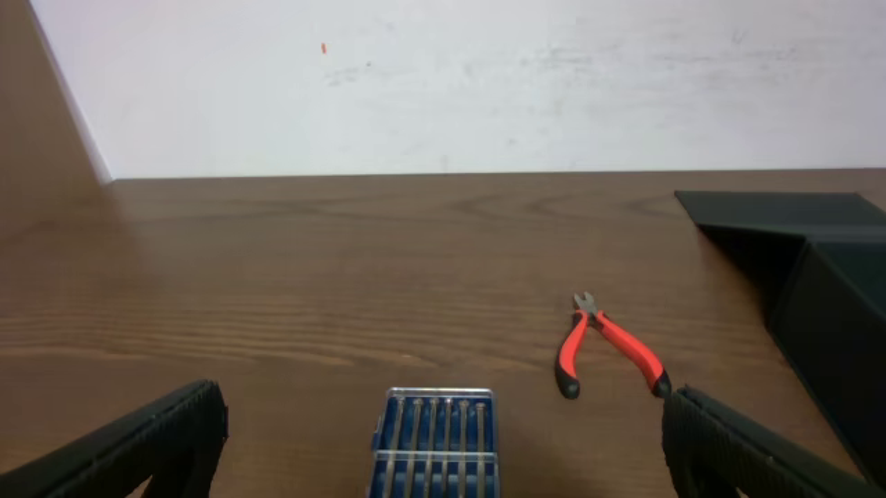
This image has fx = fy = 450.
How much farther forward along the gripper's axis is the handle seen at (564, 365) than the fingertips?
In the gripper's forward direction, the gap from the tips to the handle seen at (564, 365) measures 16.8 centimetres.
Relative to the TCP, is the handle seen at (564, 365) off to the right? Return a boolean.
True
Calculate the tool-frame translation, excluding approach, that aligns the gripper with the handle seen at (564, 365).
To line the gripper up with the handle seen at (564, 365) in its own frame, it should move 8.0 centimetres right and 13.2 centimetres down.
